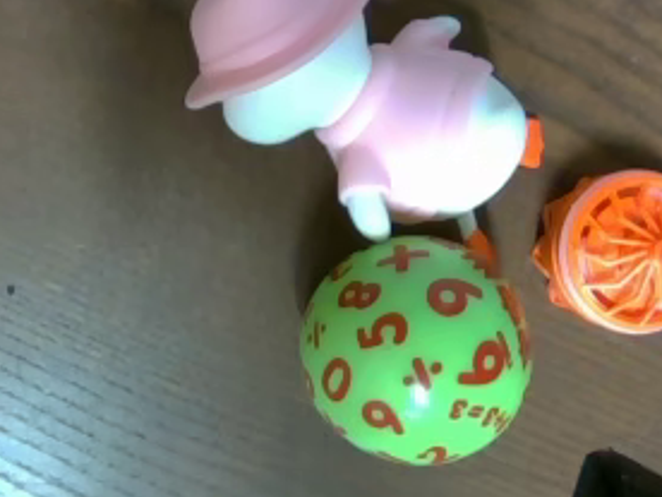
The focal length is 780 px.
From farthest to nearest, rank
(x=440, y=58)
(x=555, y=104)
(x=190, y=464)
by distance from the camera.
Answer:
(x=555, y=104), (x=190, y=464), (x=440, y=58)

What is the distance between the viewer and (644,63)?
29.3 cm

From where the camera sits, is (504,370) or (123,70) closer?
(504,370)

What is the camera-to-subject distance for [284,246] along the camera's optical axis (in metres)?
0.266

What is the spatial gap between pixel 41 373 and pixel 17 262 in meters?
0.038

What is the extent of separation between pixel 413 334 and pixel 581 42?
0.450 feet

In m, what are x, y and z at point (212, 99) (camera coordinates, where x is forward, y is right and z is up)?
(0.216, -0.034, 0.042)

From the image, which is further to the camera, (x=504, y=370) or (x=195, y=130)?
(x=195, y=130)

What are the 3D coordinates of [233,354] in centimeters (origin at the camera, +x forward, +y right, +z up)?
(26.4, -3.3, -3.6)

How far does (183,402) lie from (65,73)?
0.117 meters

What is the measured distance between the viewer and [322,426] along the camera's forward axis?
273 millimetres

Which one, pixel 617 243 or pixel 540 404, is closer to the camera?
pixel 617 243

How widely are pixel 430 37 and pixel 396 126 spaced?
36 millimetres

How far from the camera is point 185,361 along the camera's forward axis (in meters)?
0.260

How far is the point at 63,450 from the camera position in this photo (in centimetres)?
25.2

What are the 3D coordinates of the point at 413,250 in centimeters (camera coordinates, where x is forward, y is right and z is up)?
(22.6, 2.2, 0.0)

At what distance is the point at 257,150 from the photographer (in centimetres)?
26.2

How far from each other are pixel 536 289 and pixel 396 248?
3.17 inches

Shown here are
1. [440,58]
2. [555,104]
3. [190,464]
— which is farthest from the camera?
[555,104]

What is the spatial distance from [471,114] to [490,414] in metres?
0.083

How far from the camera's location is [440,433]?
8.48 inches

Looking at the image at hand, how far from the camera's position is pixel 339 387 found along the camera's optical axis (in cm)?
22.0

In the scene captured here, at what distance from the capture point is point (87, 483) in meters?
0.254
